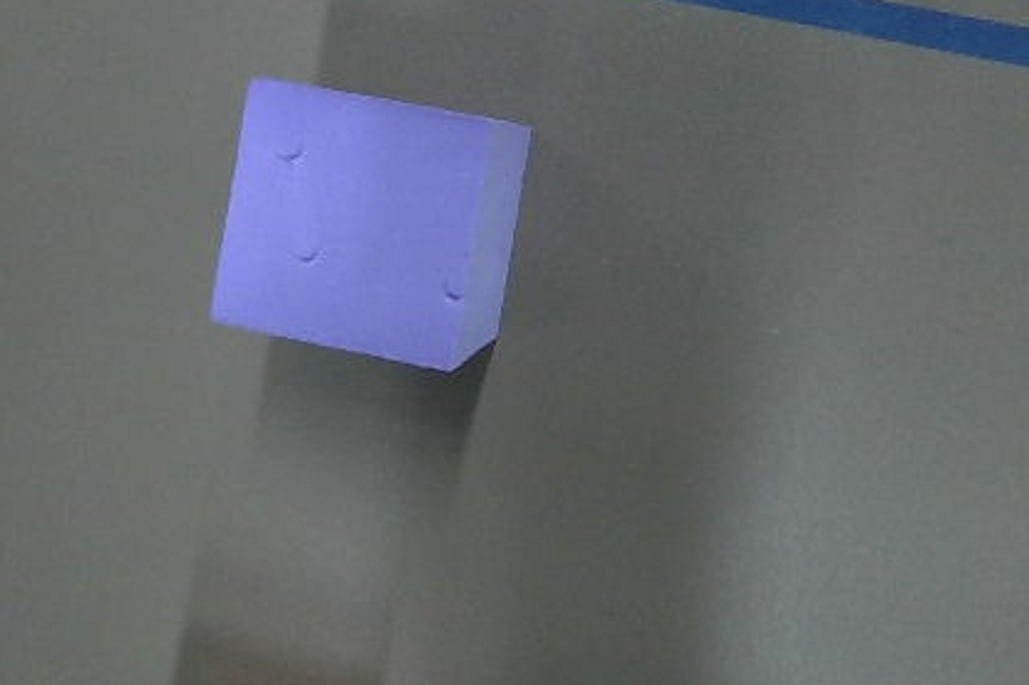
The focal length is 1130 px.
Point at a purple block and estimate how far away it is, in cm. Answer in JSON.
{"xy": [369, 224], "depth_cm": 26.9}
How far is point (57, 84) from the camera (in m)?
0.350
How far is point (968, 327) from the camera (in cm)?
30.4
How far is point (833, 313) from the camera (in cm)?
31.0
